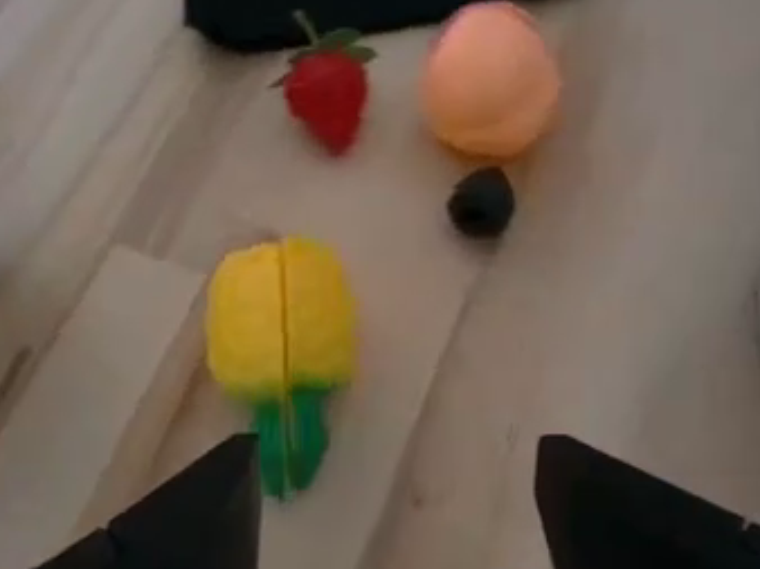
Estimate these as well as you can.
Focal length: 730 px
To pick up the peach, how wide is it across? I need it in inches. 2 inches
Tell me the distance between the camera and the strawberry. I need it in inches. 11 inches
